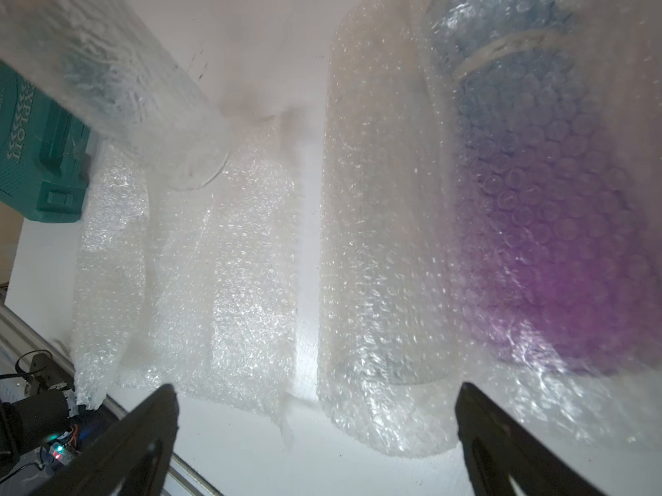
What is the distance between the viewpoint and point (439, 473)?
249 millimetres

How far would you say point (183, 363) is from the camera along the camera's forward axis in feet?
1.050

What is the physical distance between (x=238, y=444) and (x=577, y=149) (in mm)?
367

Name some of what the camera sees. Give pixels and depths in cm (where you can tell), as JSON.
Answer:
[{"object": "clear glass vase", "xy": [141, 98]}, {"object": "wrapped purple-and-blue vase", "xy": [532, 213], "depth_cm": 15.8}]

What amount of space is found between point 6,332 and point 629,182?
31.64 inches

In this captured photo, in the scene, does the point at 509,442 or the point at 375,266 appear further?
the point at 375,266

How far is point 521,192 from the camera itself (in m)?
0.161

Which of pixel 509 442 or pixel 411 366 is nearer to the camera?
pixel 509 442

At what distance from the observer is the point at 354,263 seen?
19.6 centimetres

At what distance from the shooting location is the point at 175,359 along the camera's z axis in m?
0.323

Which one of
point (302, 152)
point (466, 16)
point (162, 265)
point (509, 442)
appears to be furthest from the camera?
point (162, 265)

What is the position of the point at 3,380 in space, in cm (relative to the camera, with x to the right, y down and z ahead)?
(-55.0, 20.7, 41.9)

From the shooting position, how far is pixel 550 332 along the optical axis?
0.150 metres

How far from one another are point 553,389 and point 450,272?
0.238 feet

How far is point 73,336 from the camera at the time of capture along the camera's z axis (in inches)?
14.99

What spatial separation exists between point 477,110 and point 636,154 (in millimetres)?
75

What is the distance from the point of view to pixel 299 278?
0.932 feet

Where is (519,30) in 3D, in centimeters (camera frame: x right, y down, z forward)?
(10.6, -11.6, 16.7)
